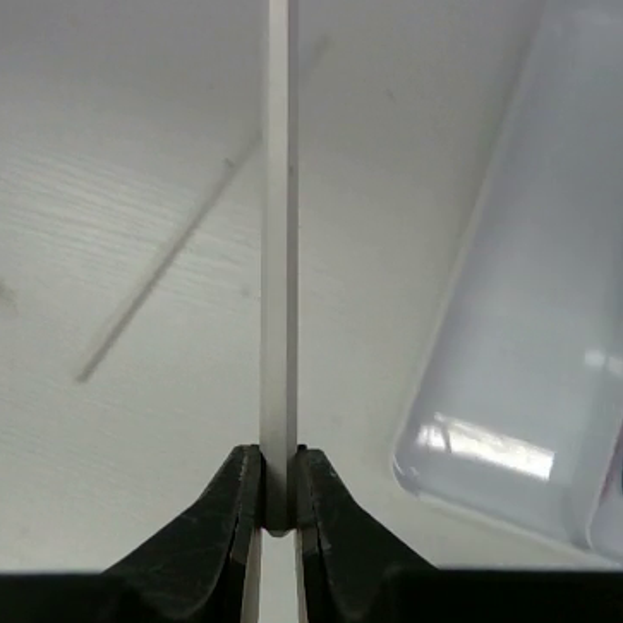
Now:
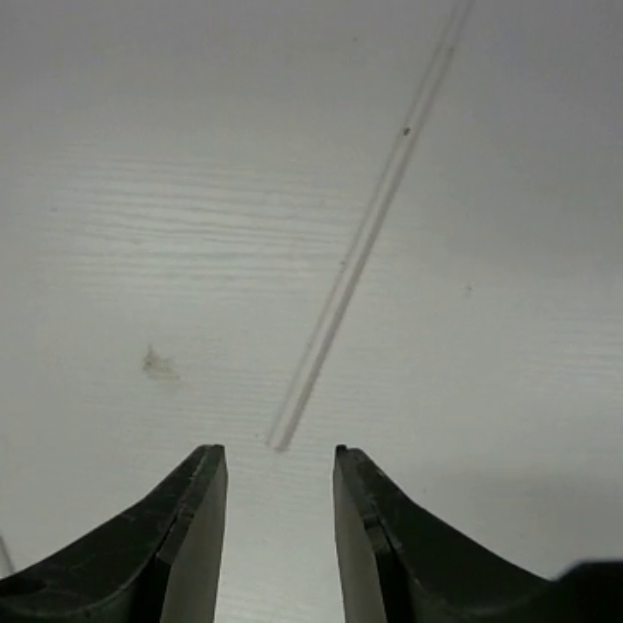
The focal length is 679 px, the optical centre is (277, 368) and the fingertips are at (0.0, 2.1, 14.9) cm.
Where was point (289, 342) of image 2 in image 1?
[107, 299]
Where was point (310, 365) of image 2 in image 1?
[118, 320]
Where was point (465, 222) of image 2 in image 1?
[256, 240]
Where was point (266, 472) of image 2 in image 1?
[65, 396]
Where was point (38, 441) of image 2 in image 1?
out of view
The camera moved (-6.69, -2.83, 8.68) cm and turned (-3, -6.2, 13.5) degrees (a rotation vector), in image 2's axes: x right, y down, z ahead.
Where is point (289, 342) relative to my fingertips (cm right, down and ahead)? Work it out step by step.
In image 1: (107, 299)
Lens distortion: small
With the camera's turn undone = (107, 299) rotated by (3, 6.2, -13.5) degrees = (167, 298)
Parallax in x = 167 − 289 = -122 px
Pixels from centre = 167 − 277 = -110 px
Depth = (focal length × move right − pixels from centre × move ahead) ÷ parallax = (679 × (-6.69) − (-110) × 8.68) ÷ (-122) = (-4542.51 − (-954.8)) ÷ (-122) = -3587.71 ÷ (-122) = 29.4 cm
Right of the camera = (x − centre x) × depth ÷ focal length = (289 − 277) × 29.4 ÷ 679 = 0.5 cm
Down from the camera = (y − centre y) × depth ÷ focal length = (342 − 368) × 29.4 ÷ 679 = -1.1 cm
From the fingertips = (right, down, depth) − fingertips = (0.5, -1.1, 29.4) − (0.0, 2.1, 14.9) = (0.5, -3.2, 14.5) cm
Between the fingers? no
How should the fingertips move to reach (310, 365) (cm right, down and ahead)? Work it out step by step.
In image 1: (118, 320)
Lens distortion: small
With the camera's turn undone = (118, 320) rotated by (3, 6.2, -13.5) degrees = (182, 315)
Parallax in x = 182 − 310 = -128 px
Pixels from centre = 182 − 277 = -95 px
Depth = (focal length × move right − pixels from centre × move ahead) ÷ parallax = (679 × (-6.69) − (-95) × 8.68) ÷ (-128) = (-4542.51 − (-824.6)) ÷ (-128) = -3717.91 ÷ (-128) = 29.0 cm
Right of the camera = (x − centre x) × depth ÷ focal length = (310 − 277) × 29.0 ÷ 679 = 1.4 cm
Down from the camera = (y − centre y) × depth ÷ focal length = (365 − 368) × 29.0 ÷ 679 = -0.1 cm
From the fingertips = (right, down, depth) − fingertips = (1.4, -0.1, 29.0) − (0.0, 2.1, 14.9) = (1.4, -2.2, 14.1) cm
Between the fingers? no
